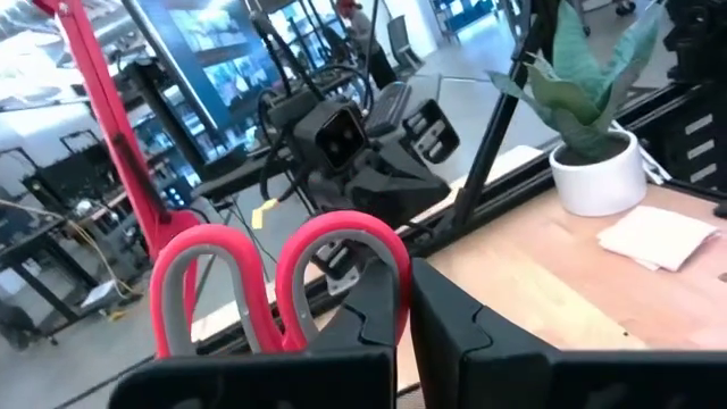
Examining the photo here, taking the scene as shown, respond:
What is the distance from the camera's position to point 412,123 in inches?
13.49

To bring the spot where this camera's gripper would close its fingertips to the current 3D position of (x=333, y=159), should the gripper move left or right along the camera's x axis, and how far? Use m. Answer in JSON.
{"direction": "left", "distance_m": 0.039}

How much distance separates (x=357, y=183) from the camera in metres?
0.31

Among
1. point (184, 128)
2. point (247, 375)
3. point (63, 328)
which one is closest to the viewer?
point (247, 375)

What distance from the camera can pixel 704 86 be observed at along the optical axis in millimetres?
554

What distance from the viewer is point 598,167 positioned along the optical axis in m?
0.42

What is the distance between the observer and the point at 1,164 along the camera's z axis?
3527 mm

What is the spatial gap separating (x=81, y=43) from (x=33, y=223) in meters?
4.05

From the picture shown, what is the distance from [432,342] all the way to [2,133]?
5.29 meters

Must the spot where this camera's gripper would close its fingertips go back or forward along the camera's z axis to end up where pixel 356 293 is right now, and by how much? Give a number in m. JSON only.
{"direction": "back", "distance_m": 0.028}

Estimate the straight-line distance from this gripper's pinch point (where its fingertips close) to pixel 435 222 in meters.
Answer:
0.47

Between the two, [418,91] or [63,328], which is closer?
[418,91]

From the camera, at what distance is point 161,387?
1.41 inches

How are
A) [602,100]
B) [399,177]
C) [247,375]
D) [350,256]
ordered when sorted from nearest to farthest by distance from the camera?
[247,375], [399,177], [350,256], [602,100]

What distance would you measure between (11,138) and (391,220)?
5116 mm

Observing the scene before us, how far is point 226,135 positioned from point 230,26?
452 mm

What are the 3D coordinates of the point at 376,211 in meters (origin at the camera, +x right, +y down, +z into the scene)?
(0.008, 0.003, 0.308)

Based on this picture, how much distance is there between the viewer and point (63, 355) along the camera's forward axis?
3075 mm

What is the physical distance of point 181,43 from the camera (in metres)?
0.97

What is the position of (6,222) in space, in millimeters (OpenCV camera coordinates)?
(-3049, 112, 3083)

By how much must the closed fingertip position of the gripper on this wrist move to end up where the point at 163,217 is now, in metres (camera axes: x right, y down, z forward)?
(-0.194, -0.011, 0.220)

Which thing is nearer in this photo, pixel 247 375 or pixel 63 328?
pixel 247 375

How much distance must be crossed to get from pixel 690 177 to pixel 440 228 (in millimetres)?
404

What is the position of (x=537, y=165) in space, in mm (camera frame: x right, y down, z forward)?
(274, -70, 587)

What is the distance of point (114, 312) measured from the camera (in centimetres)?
338.0

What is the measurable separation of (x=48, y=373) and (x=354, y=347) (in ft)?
13.12

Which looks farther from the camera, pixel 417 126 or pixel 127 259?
pixel 127 259
